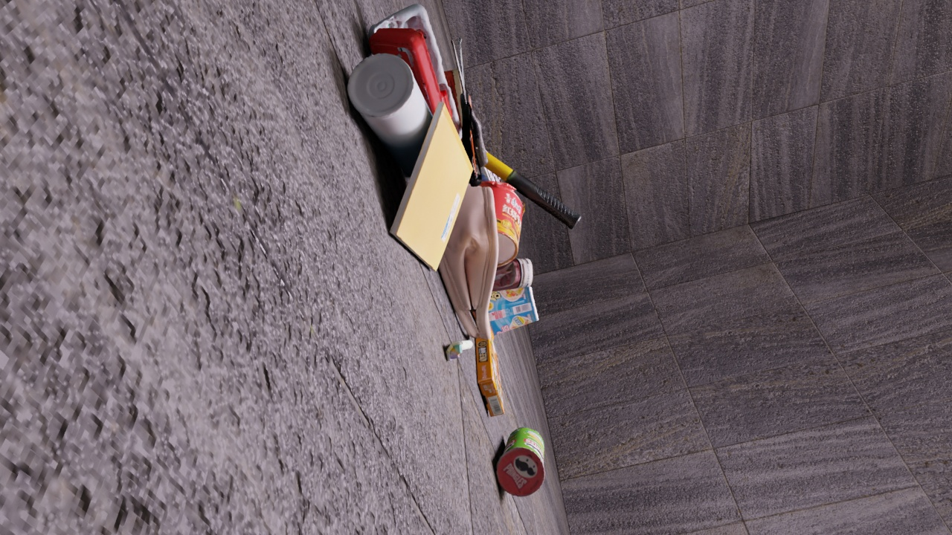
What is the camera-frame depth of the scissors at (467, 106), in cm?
95.8
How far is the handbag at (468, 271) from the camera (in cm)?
104.8
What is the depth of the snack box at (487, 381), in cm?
113.4
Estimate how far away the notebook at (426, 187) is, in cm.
77.5
